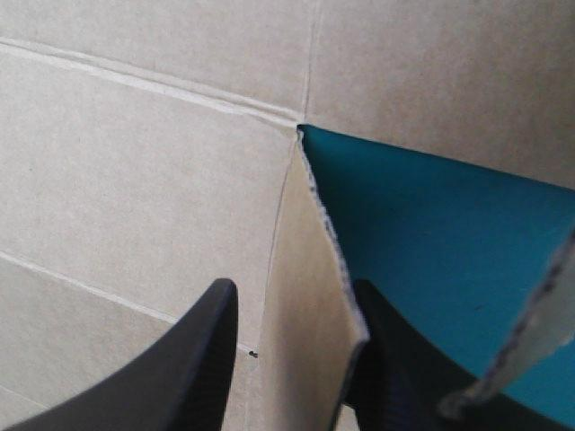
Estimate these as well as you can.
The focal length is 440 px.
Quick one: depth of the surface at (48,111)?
In this image, the depth of the surface at (48,111) is roughly 7 inches.
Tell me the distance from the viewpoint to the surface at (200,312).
Measured from the camera, the surface at (200,312) is 4 inches away.
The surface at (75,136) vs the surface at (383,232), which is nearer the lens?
Of the two, the surface at (75,136) and the surface at (383,232), the one nearest the camera is the surface at (383,232).
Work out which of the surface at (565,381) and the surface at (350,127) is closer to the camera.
Between the surface at (350,127) and the surface at (565,381), the nearer to the camera turns out to be the surface at (350,127).
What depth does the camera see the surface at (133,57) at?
From where the picture was taken, the surface at (133,57) is about 6 inches away.
